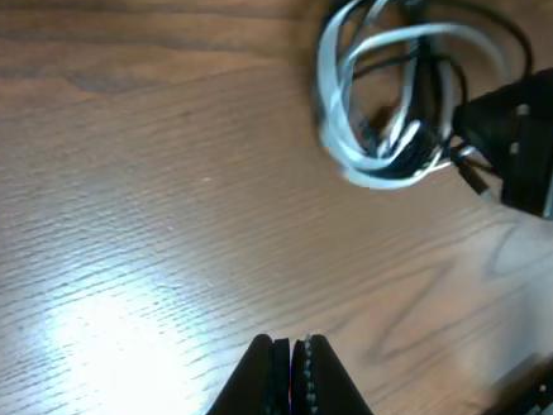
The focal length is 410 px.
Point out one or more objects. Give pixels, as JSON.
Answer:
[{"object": "cables", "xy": [384, 105]}]

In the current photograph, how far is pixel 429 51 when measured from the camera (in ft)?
0.91

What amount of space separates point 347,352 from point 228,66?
21.5cm

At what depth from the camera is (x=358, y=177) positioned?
0.900 feet

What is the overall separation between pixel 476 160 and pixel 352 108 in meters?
0.12

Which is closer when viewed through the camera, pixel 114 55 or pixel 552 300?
pixel 114 55

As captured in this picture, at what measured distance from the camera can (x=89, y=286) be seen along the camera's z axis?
208 millimetres

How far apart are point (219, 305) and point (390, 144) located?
6.02 inches

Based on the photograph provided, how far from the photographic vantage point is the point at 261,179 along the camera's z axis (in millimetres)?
241

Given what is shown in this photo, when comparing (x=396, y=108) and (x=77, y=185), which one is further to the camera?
(x=396, y=108)

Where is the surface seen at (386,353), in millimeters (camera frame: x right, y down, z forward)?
(88, 116, 322)

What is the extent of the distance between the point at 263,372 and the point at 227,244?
6.62 inches

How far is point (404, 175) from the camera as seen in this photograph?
28.7 cm

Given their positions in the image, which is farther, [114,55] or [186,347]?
[186,347]

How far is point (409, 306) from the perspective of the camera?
324 millimetres

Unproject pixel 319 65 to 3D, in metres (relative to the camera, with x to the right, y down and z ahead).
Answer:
(0.026, -0.084, 0.243)

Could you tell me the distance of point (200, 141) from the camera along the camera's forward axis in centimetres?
22.0

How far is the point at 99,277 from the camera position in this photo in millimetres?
210
